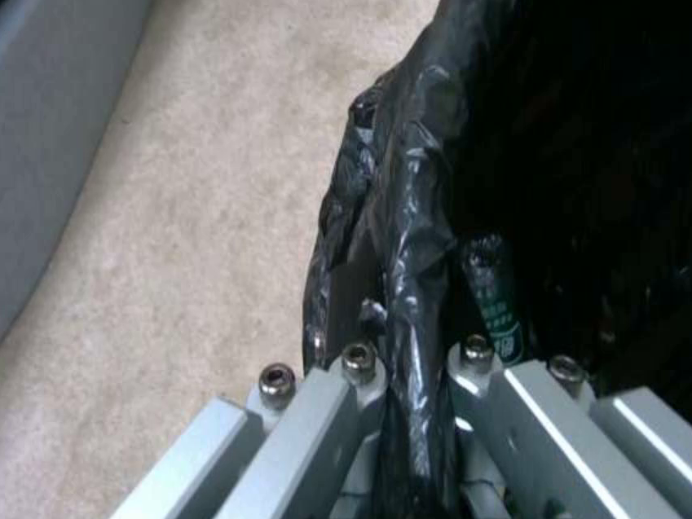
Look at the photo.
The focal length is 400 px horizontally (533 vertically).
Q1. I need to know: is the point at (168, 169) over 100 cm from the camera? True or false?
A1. False

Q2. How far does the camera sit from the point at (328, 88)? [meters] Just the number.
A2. 0.601

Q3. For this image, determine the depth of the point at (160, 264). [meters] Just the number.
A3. 0.524

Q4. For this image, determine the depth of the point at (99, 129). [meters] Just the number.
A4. 0.658

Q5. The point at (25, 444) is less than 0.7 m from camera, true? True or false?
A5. True

